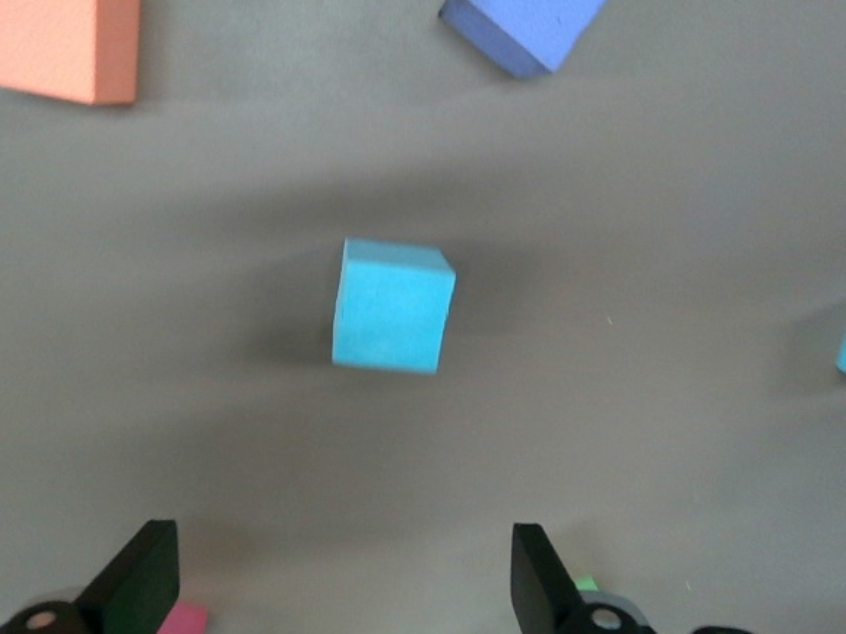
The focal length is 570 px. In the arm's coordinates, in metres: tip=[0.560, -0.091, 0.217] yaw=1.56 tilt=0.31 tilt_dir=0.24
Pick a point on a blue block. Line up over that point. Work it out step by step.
Blue block: pixel (396, 287)
Where the gripper would land: (339, 322)
Offset right in the picture ≈ 0.032 m
Offset up in the picture ≈ 0.019 m
Picture right, in the arm's axes = (cos(yaw), sin(yaw)) = (cos(1.56), sin(1.56)) = (0.011, 1.000)
Picture up, in the arm's axes = (-sin(yaw), cos(yaw)) = (-1.000, 0.011)
Move = offset right × picture right + offset up × picture up = 0.032 × (0.011, 1.000) + 0.019 × (-1.000, 0.011) = (-0.019, 0.032) m
Goal = tip + move = (0.560, -0.091) + (-0.019, 0.032) = (0.541, -0.059) m
Length of the move = √((-0.019)² + 0.032²) = 0.037 m
Lined up to begin with (within 0.02 m)? 0.037 ≥ 0.02, so no
